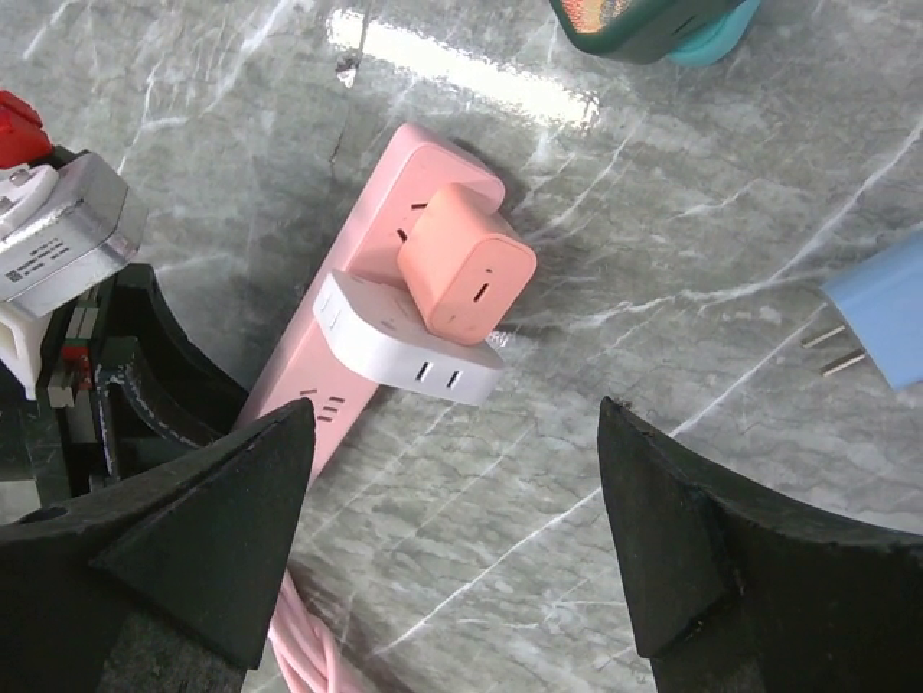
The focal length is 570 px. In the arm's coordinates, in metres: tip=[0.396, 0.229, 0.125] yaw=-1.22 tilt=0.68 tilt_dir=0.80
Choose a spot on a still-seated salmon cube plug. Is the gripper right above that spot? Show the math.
Still-seated salmon cube plug: at (465, 263)
Where the gripper would land: (546, 321)
Error right in the picture: about -0.014 m
Error up in the picture: about 0.033 m
Picture right, in the arm's axes = (cos(yaw), sin(yaw)) = (cos(-1.22), sin(-1.22)) = (0.344, -0.939)
Picture up, in the arm's axes = (-sin(yaw), cos(yaw)) = (0.939, 0.344)
Move = error right * picture right + error up * picture up = -0.014 * (0.344, -0.939) + 0.033 * (0.939, 0.344) = (0.026, 0.024) m
Goal = tip + move = (0.396, 0.229) + (0.026, 0.024) = (0.422, 0.253) m
Distance to move = sqrt(0.026^2 + 0.024^2) = 0.035 m
Lined up (within 0.02 m)? 0.035 >= 0.02, so no
